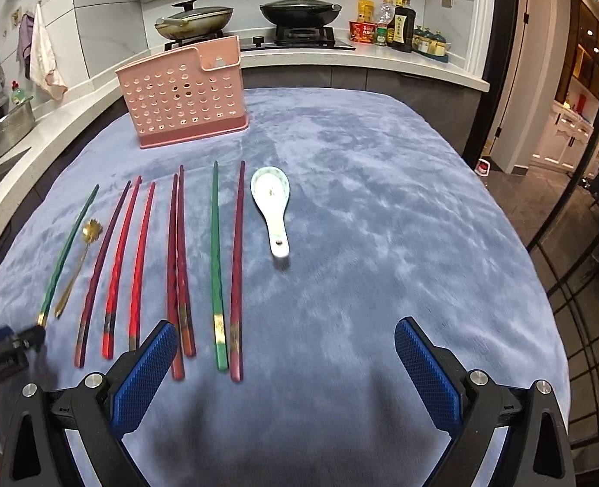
> Estimate the distance that separates the spot at pixel 448,397 and the spot at pixel 383,439.
A) 95 mm
B) 196 mm
A
> What is the distance between the camera and the spot at pixel 210,211?
A) 178 mm
B) 253 mm
B
> How far does the camera sit from the spot at pixel 140,132?
A) 347 mm
B) 181 mm
A
> Is the spot at pixel 311,350 further back in the scene than the spot at pixel 383,439?
A) Yes
B) No
A
> Which is closer to the camera if you compare the spot at pixel 448,397 and the spot at pixel 362,374?
A) the spot at pixel 362,374
B) the spot at pixel 448,397
B
> How far into the scene is the spot at pixel 87,334, counting from the camera?
A) 98 mm
B) 164 mm
B
> Taking depth into account, what's the distance between the spot at pixel 362,374 and the spot at pixel 87,334?
A) 220 mm
B) 130 mm
C) 370 mm
A
> Estimate how far the spot at pixel 140,132 lies from the spot at pixel 210,211 in the physical scene.
A) 420 mm
B) 138 mm
C) 79 mm
D) 241 mm
D
